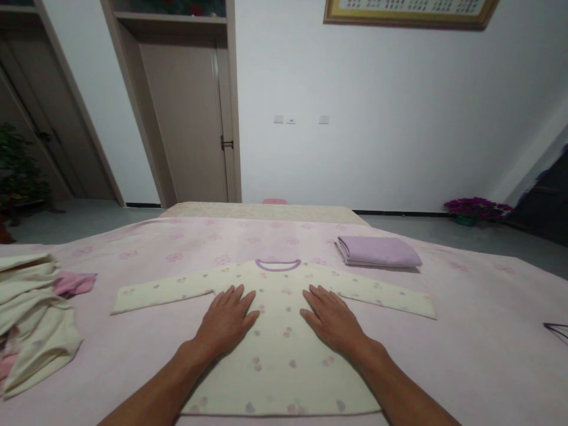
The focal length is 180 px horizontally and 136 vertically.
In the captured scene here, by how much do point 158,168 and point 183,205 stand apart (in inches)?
50.06

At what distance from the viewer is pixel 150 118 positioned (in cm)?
161.8

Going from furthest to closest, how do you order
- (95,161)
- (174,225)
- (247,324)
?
(95,161), (174,225), (247,324)

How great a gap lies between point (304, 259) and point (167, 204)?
7.033 ft

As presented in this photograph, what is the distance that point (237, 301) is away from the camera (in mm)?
403

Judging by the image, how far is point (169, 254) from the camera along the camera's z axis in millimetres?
582

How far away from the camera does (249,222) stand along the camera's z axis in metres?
0.839

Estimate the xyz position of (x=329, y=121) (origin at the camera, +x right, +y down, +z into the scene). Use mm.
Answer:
(388, -1040, 1577)

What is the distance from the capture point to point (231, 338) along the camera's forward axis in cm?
32.4

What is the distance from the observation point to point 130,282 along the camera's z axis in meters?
0.463

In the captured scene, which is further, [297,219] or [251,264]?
[297,219]

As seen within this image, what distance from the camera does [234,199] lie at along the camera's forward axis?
2.162 meters

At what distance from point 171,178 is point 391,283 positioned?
7.734ft

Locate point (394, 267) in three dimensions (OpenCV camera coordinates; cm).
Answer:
(33.6, 22.1, 58.3)

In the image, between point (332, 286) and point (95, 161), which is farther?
point (95, 161)

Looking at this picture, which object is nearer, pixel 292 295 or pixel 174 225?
pixel 292 295

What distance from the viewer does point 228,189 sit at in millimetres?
2155

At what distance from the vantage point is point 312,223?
865mm

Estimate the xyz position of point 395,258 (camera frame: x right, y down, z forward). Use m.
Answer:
(0.326, 0.176, 0.561)

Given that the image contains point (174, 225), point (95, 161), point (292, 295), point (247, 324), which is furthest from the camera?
point (95, 161)

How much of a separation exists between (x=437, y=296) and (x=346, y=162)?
1437 mm

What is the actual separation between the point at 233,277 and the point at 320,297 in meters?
0.231

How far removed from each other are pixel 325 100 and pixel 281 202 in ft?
3.794
